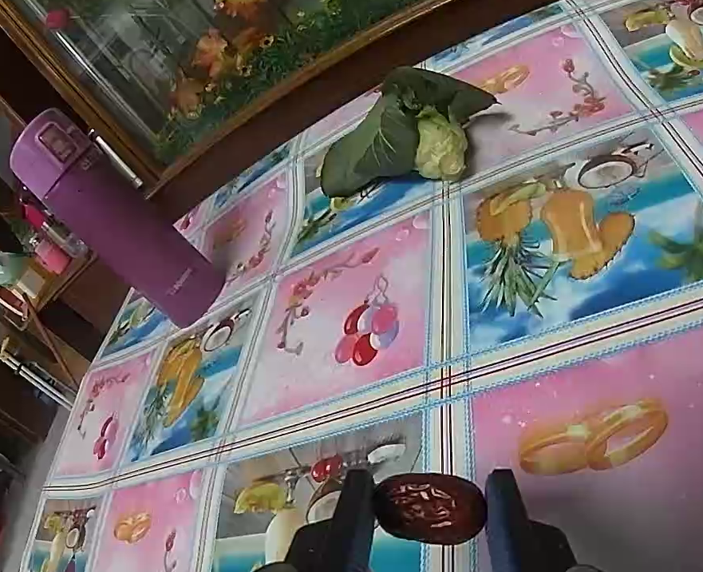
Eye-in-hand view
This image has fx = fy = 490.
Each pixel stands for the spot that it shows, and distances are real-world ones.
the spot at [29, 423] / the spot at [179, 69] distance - 125 inches
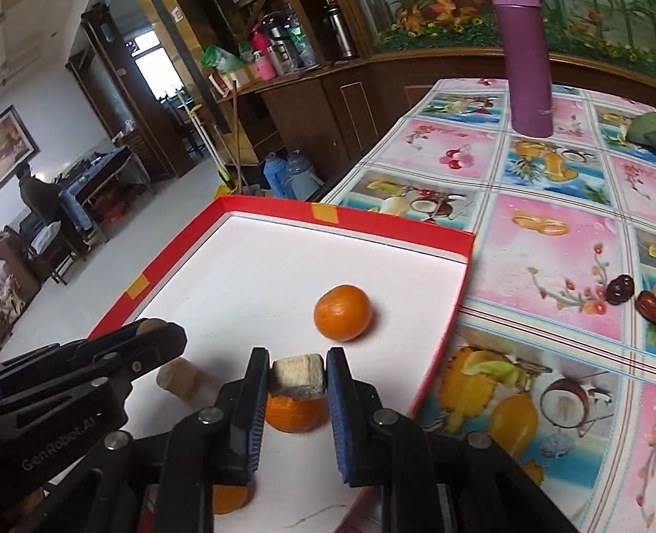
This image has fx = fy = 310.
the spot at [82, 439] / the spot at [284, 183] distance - 66 inches
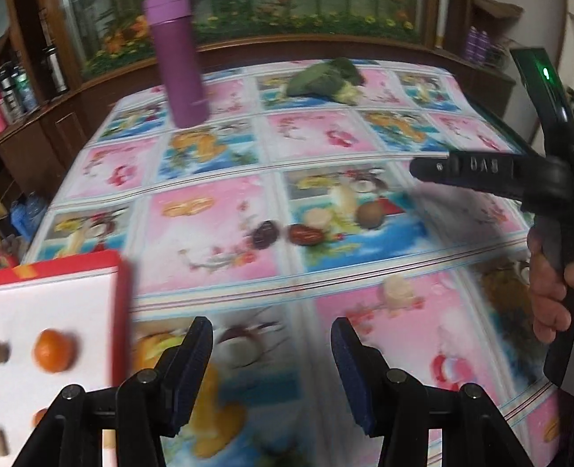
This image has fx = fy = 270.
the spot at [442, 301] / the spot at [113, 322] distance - 10 inches
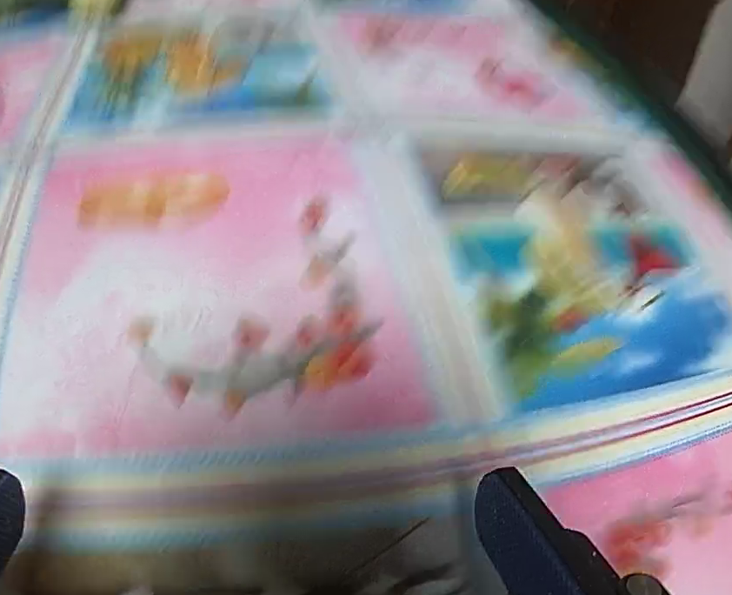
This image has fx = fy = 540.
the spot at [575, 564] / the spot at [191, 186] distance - 7 inches
